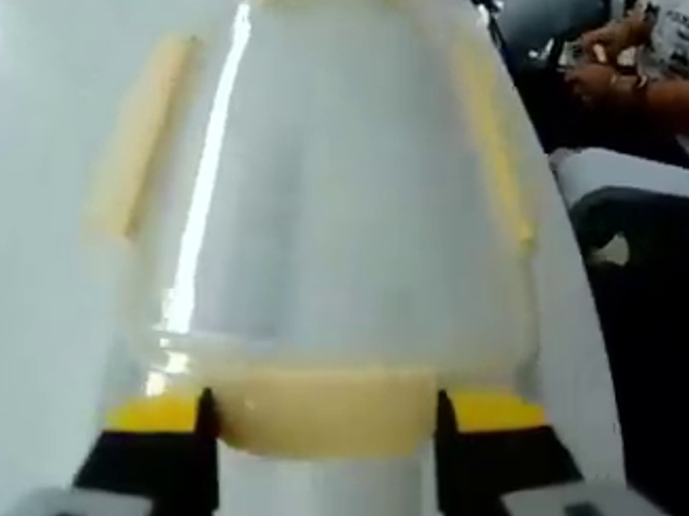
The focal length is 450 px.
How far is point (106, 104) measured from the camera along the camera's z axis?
1.034ft

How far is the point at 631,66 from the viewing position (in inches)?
29.62

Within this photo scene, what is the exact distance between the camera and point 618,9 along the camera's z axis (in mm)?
863

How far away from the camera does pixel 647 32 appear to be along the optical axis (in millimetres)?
680

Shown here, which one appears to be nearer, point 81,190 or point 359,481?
point 359,481

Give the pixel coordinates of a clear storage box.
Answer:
(321, 188)

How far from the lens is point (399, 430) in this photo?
113 millimetres

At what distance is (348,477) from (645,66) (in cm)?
94.1

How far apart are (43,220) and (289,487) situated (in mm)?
231

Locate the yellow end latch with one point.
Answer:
[321,409]

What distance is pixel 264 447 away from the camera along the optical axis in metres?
0.110

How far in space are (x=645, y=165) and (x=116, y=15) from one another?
63.3 cm

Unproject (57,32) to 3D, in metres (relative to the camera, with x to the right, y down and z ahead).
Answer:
(-0.329, -0.245, 0.379)

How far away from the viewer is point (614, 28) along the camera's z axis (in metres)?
0.751

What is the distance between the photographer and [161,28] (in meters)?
0.378

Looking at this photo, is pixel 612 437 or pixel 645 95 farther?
pixel 645 95

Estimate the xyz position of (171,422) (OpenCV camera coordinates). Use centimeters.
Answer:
(-3.9, 4.0, 9.4)

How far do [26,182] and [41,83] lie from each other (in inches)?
5.44
